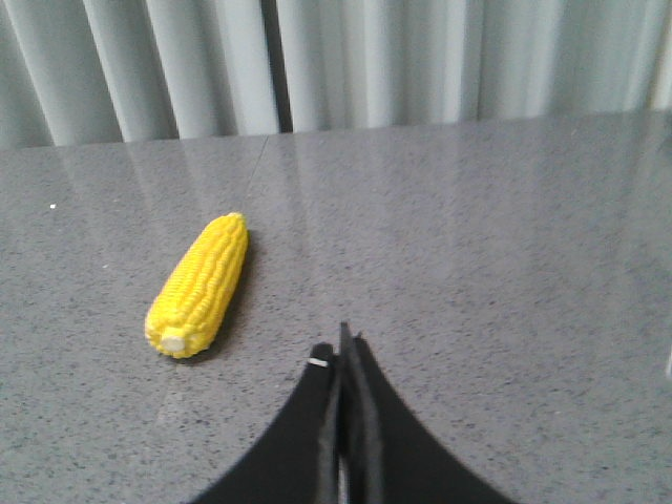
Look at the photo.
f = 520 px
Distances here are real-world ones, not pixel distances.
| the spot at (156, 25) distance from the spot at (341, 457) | 725 millimetres |
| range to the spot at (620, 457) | 287 millimetres |
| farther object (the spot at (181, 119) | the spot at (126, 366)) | the spot at (181, 119) |
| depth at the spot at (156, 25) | 697 millimetres |
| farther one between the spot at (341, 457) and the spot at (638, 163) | the spot at (638, 163) |
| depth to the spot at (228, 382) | 355 millimetres |
